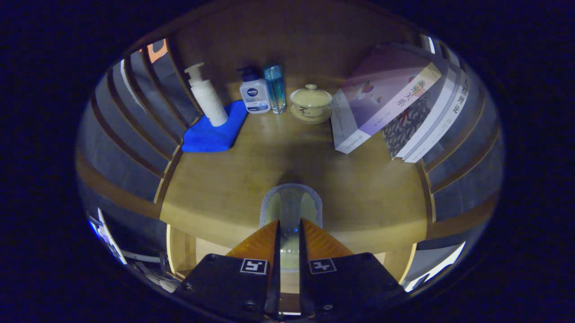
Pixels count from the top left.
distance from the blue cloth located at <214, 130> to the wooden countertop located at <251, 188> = 173 mm
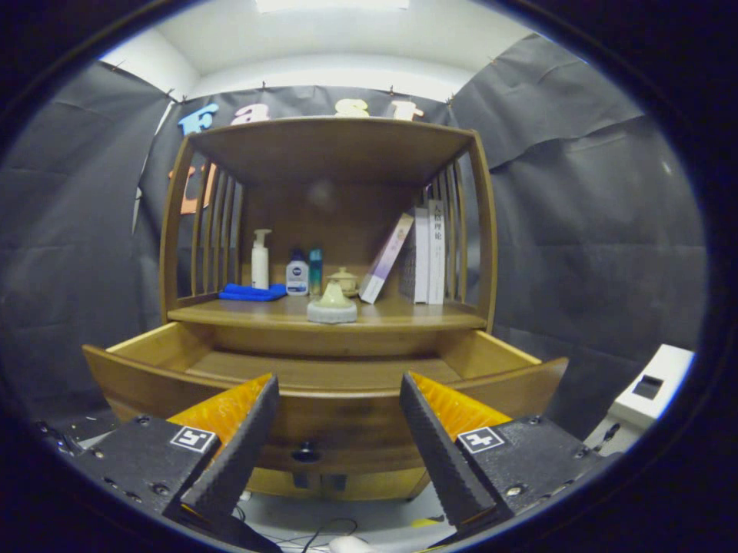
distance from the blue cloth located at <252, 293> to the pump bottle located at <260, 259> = 114 mm
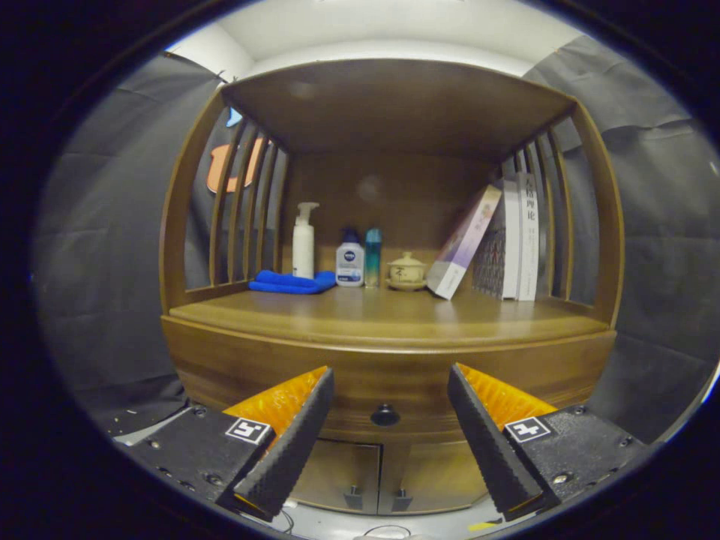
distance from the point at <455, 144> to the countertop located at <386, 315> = 437 mm
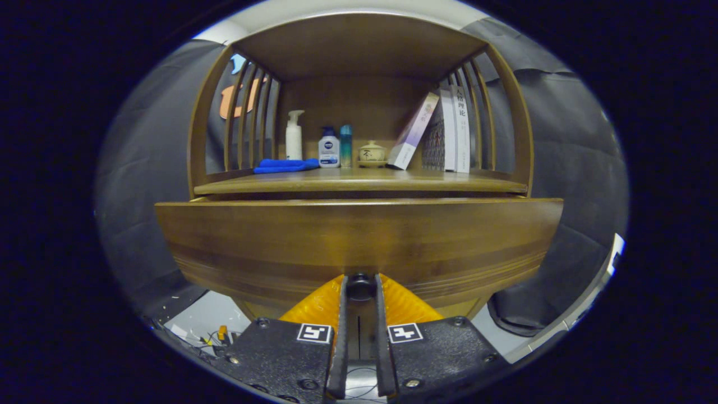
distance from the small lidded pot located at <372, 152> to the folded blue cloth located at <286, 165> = 215 mm
